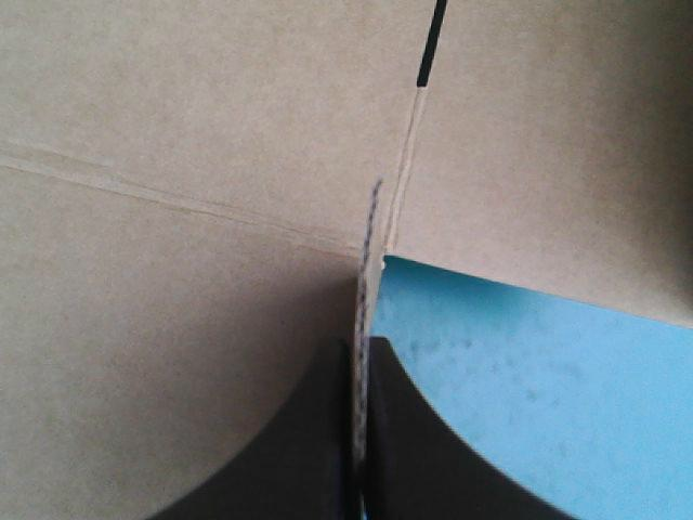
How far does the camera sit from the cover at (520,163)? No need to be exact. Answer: Approximately 24 centimetres.
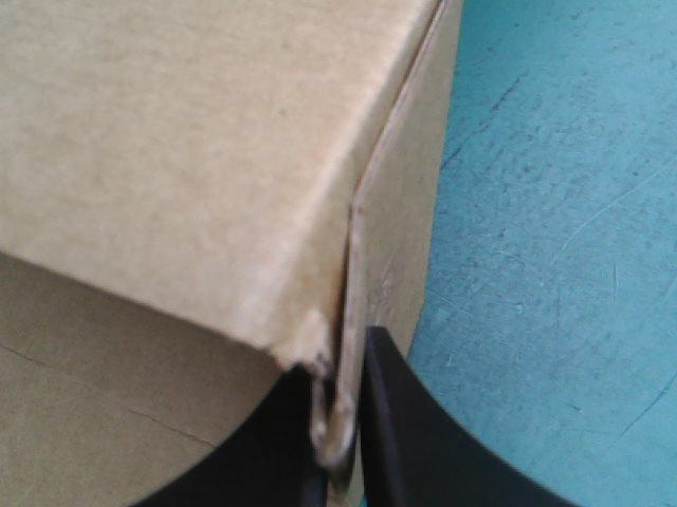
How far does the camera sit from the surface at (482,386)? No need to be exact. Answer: Approximately 24 centimetres.
